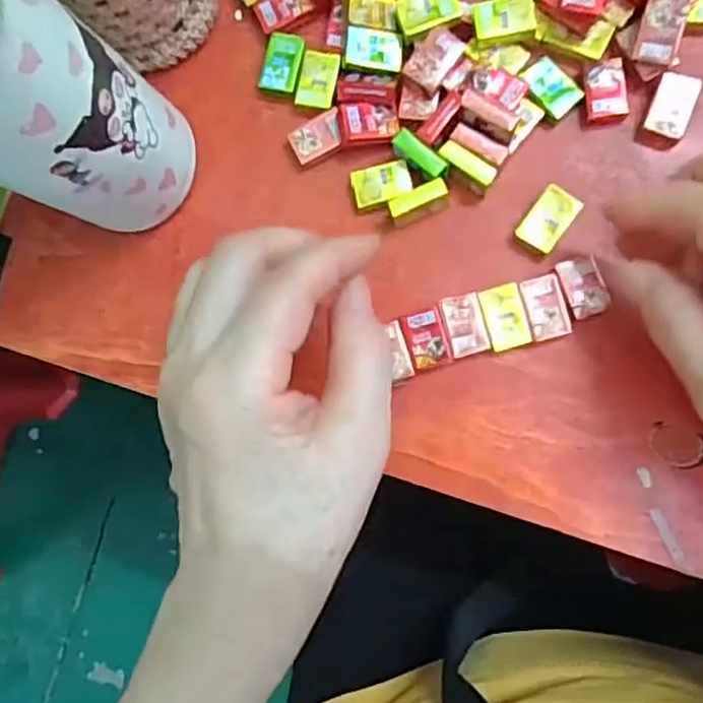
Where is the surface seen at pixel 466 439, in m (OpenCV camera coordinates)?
(0.049, 0.037, 0.285)

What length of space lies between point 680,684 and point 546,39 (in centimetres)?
30.6

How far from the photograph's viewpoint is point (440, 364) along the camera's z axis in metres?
0.282

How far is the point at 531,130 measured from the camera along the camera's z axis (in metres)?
0.289

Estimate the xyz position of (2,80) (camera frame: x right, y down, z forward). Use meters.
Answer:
(-0.095, -0.074, 0.183)

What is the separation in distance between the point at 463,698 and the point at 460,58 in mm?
287

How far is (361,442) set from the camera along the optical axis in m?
0.213

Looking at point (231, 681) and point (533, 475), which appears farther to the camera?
point (533, 475)

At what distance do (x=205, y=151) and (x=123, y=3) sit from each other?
0.066 m

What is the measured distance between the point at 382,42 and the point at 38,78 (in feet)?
0.502

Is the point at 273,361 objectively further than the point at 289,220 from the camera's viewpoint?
No

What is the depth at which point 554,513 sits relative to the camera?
0.278 m

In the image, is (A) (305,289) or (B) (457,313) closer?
(A) (305,289)

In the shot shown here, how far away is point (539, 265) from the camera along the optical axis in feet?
0.932

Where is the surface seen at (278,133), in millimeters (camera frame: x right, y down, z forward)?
(-33, -98, 304)

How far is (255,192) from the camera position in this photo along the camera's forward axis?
304mm

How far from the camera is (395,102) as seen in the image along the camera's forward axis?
293mm

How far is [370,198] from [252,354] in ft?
0.392

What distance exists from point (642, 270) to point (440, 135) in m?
0.101

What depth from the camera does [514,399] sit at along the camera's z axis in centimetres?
28.5

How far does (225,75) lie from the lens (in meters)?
0.310
